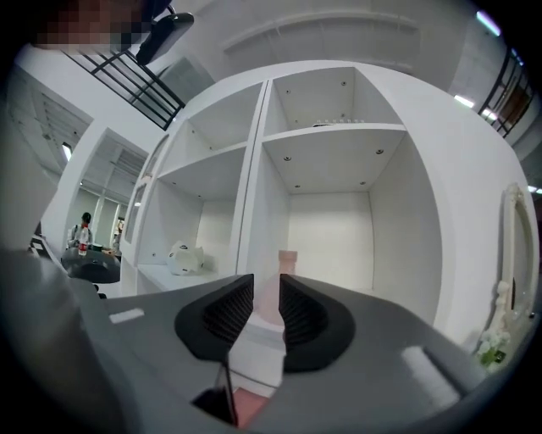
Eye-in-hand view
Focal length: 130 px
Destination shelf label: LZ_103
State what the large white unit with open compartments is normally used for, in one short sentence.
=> It is normally used for storing or displaying things.
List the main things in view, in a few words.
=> White shelves, black gripper fingers, pink object, ornate white frame
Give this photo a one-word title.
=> Shelving
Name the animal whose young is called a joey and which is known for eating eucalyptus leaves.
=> The koala
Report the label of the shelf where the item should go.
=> LZ_103
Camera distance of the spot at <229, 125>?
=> Estimated at 51.1 centimetres.
